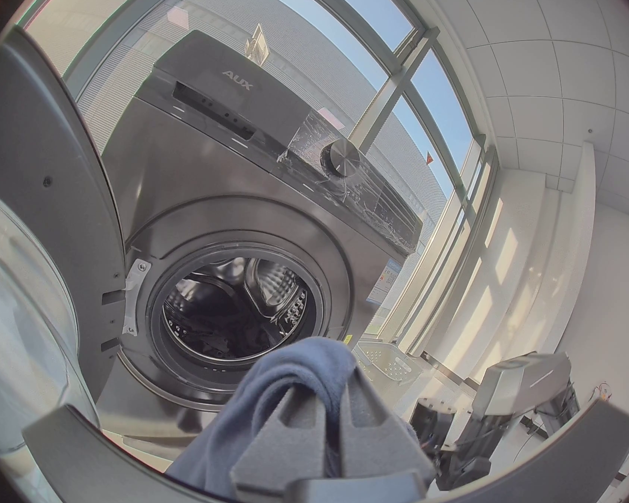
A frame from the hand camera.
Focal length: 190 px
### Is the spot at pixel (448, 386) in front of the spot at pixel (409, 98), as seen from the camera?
no

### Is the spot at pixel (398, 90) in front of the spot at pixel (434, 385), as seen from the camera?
yes

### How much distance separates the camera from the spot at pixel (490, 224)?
1.88 m

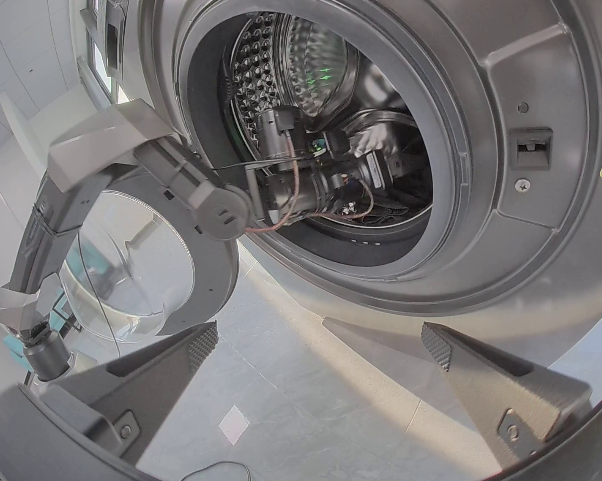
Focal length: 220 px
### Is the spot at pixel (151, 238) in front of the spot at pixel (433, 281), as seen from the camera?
no

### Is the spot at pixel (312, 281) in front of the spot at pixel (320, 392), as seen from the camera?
yes

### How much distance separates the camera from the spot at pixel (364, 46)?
0.08 m

